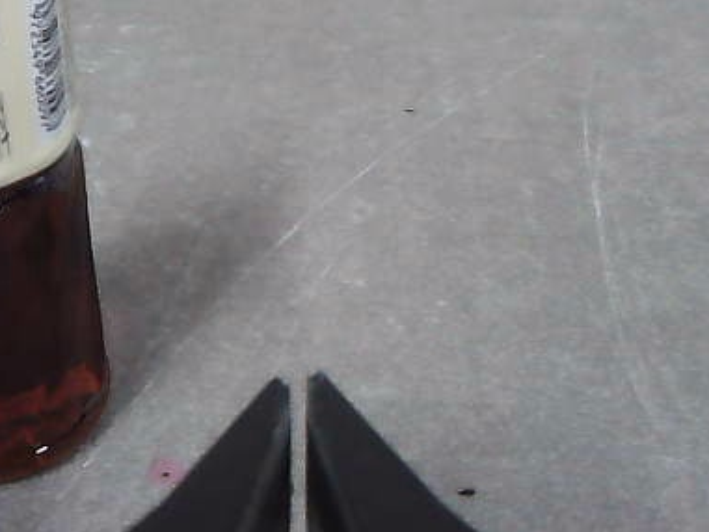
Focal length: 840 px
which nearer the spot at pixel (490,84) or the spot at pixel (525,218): the spot at pixel (525,218)
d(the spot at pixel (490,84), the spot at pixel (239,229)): 20.1 centimetres
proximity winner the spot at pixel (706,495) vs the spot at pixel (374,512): the spot at pixel (374,512)
